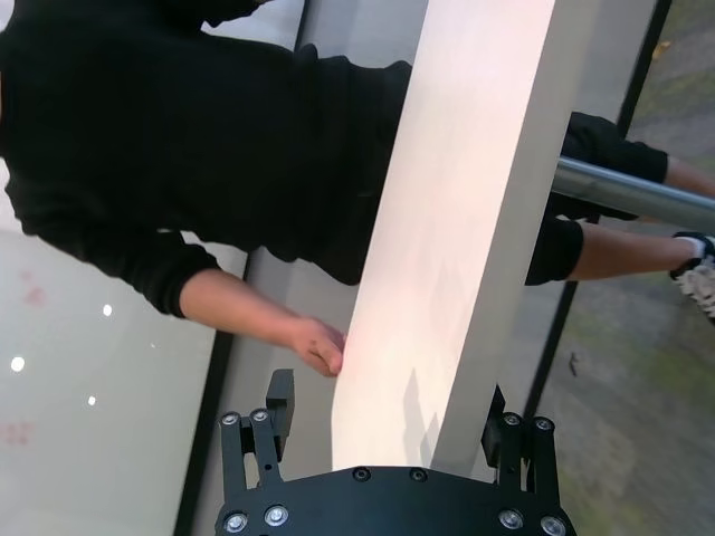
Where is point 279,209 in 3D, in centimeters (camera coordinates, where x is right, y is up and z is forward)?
(-11.2, 9.8, 67.9)

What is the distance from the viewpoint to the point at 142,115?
60.1cm

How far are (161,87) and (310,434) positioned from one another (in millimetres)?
1132

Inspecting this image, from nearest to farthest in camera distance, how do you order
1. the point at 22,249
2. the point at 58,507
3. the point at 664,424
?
the point at 664,424 < the point at 22,249 < the point at 58,507

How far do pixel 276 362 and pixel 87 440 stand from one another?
0.631m

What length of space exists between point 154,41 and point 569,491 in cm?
142.8

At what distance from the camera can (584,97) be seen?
1330 millimetres

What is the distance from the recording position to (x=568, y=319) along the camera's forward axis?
4.622 ft

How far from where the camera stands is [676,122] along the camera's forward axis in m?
1.154

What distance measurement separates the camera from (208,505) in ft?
4.619

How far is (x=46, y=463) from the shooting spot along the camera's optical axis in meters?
1.341

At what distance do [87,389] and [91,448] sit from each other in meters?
0.196

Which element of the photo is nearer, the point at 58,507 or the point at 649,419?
the point at 649,419

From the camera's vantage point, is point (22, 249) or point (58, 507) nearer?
point (22, 249)

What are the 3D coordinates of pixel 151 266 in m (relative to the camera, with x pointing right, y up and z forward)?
(-0.308, 0.010, 0.670)

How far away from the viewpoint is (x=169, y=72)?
0.597 m

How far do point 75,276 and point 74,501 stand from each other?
0.729 metres

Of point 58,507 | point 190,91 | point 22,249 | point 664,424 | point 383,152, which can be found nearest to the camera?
point 190,91

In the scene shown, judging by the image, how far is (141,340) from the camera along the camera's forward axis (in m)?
1.306

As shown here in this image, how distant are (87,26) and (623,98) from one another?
142.8cm

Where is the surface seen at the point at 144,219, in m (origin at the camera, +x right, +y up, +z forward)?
(-0.321, 0.082, 0.674)

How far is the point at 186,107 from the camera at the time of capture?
1.985ft
